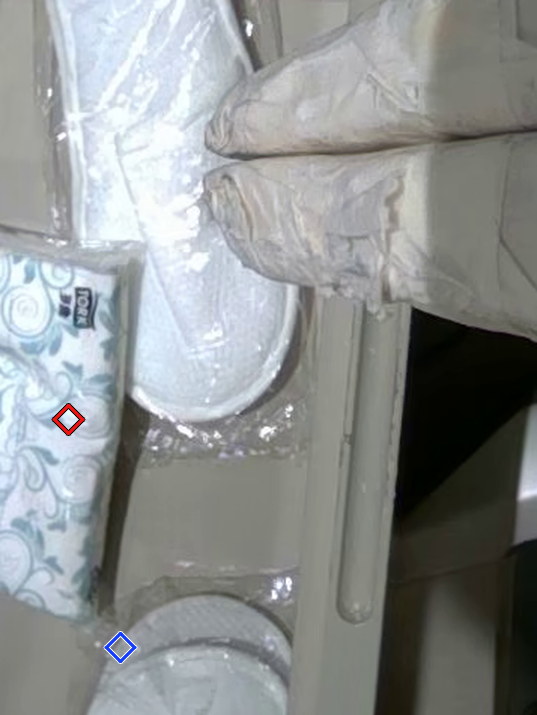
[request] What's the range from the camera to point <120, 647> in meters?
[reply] 0.511 meters
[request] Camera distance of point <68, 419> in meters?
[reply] 0.499 meters
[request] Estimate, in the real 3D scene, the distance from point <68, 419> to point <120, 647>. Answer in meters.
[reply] 0.119 meters
